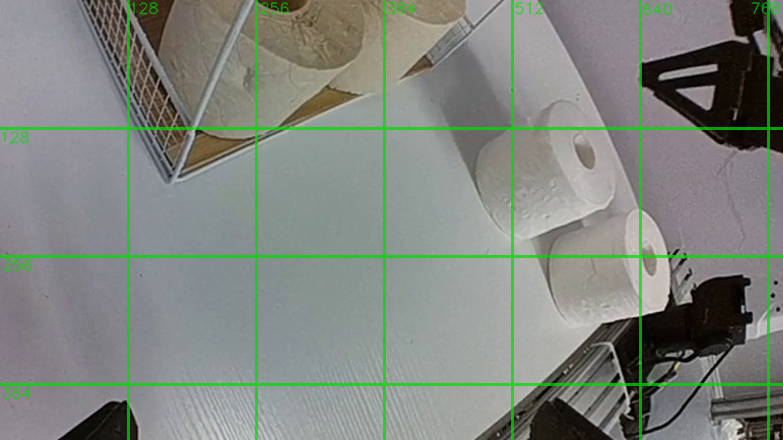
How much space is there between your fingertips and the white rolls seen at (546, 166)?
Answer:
13.7 inches
